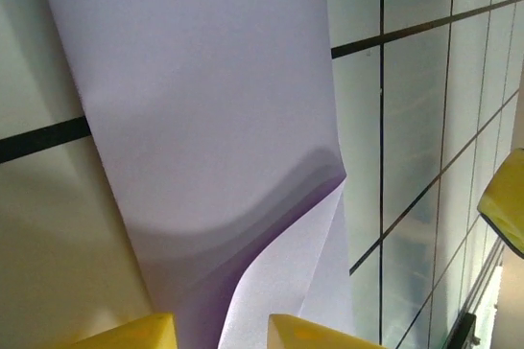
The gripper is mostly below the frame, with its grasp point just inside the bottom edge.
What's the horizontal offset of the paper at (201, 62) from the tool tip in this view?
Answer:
0.2 in to the left.
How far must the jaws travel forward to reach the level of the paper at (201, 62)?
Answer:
1.2 in.
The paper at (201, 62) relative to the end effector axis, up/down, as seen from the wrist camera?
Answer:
2.3 in up.
